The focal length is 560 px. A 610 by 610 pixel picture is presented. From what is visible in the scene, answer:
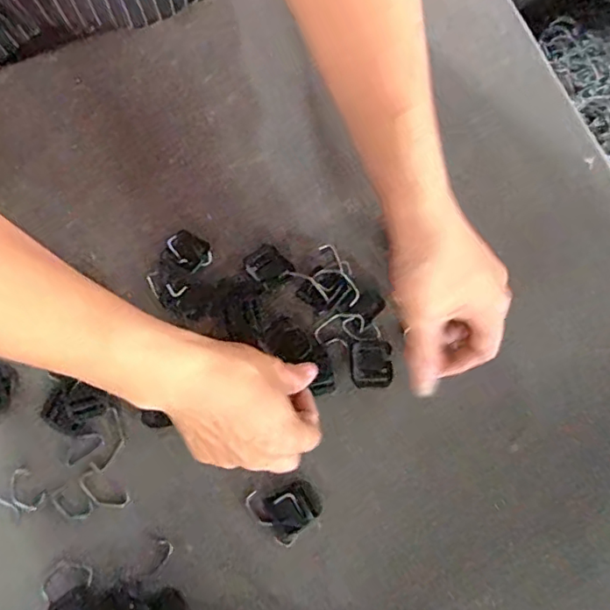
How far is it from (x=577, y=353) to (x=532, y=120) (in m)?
0.189

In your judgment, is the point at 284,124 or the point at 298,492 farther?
the point at 284,124

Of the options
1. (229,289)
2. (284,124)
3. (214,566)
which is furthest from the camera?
(284,124)

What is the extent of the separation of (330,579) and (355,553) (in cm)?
2.3

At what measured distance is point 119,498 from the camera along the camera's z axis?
0.390 m

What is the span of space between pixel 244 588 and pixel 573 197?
37.3 centimetres

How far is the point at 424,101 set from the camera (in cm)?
29.2

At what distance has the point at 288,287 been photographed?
16.36 inches

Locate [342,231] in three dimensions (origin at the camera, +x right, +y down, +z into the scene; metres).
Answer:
(0.028, -0.056, 0.429)

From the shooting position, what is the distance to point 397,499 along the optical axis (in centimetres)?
39.4

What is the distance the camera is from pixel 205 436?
1.068ft

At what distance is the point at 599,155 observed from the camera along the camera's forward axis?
446 millimetres

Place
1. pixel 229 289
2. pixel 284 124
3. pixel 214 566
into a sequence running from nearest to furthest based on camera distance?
1. pixel 214 566
2. pixel 229 289
3. pixel 284 124

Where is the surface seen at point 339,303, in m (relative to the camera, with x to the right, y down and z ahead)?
(0.026, -0.001, 0.414)

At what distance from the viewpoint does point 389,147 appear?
11.80 inches

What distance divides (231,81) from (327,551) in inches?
14.62

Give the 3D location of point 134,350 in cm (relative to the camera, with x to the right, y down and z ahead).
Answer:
(-8.4, 2.2, 27.7)

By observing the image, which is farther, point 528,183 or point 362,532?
point 528,183

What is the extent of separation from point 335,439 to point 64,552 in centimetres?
20.0

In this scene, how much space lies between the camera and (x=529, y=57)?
46.5 centimetres

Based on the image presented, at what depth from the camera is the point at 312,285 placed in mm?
413

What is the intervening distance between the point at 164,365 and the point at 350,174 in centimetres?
22.7
